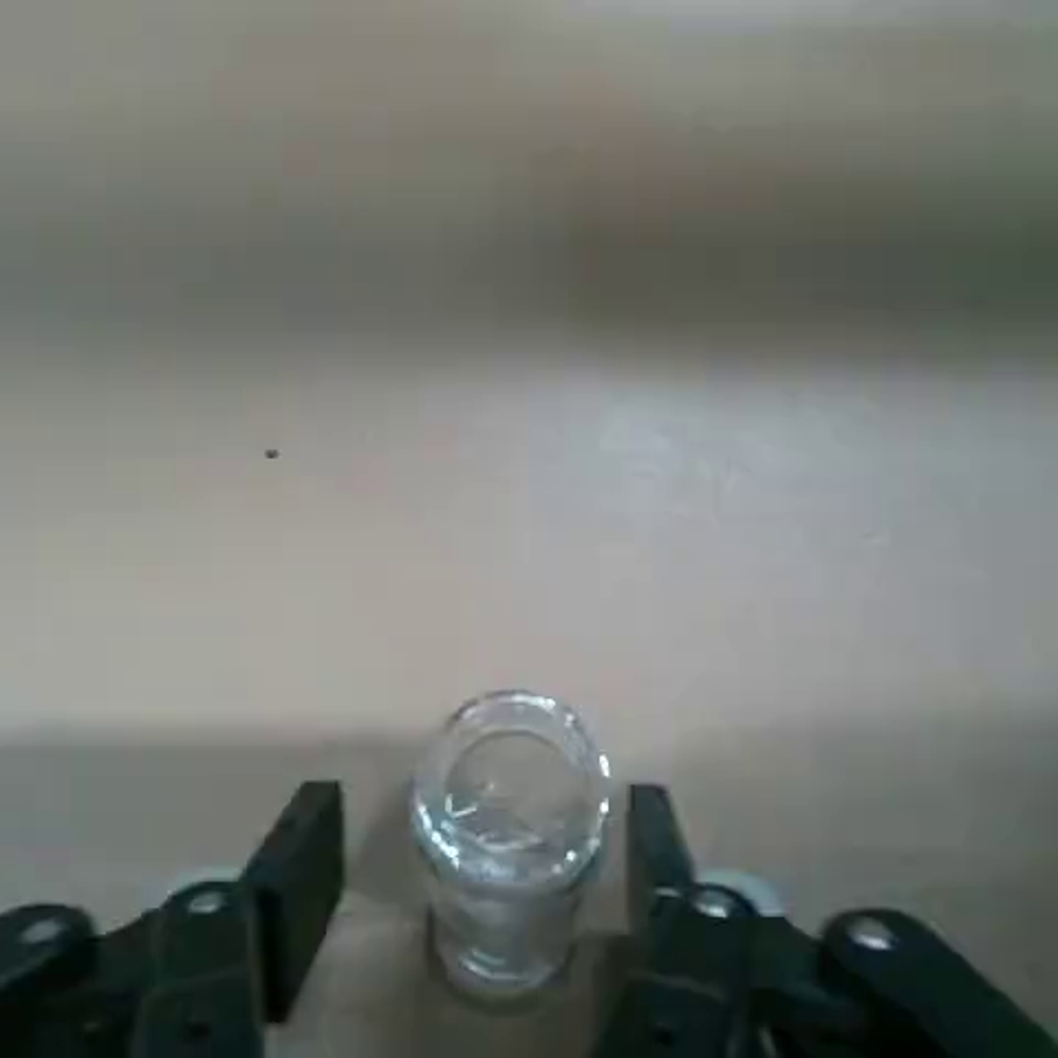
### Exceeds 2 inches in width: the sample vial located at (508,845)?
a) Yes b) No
b)

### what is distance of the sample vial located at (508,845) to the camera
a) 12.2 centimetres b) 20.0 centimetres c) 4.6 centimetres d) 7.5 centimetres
a)

